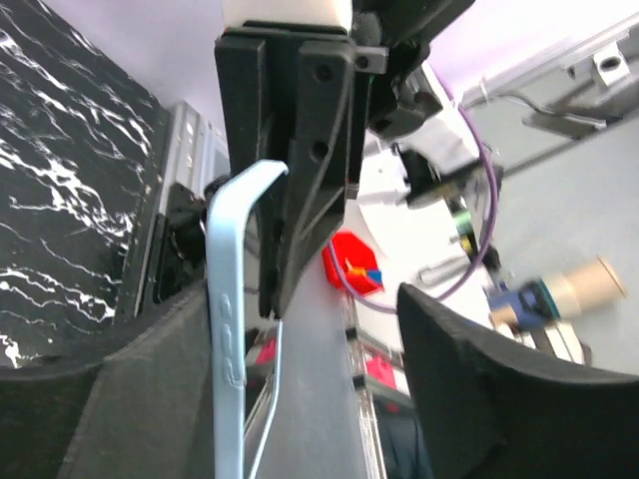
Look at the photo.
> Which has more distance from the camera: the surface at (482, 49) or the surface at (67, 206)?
the surface at (482, 49)
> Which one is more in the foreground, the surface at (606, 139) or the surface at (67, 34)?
the surface at (67, 34)
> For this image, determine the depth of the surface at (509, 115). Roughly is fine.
3.0 meters
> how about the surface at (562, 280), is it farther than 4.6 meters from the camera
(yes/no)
no
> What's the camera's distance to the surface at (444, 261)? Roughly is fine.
2.4 meters
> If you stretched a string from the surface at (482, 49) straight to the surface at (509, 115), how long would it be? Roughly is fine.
2.7 meters
